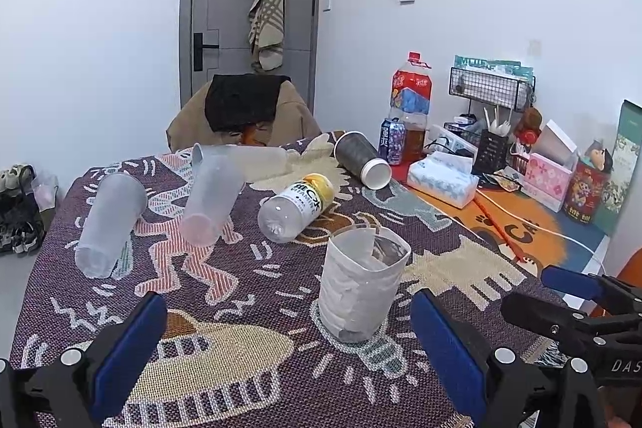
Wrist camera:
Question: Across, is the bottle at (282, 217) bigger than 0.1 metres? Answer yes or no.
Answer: No

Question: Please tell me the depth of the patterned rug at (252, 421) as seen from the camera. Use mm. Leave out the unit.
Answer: 199

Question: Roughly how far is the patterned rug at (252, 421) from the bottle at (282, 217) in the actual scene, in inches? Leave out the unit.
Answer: 10

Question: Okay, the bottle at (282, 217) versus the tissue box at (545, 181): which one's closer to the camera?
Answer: bottle

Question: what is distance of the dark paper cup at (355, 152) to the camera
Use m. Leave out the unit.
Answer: 0.62

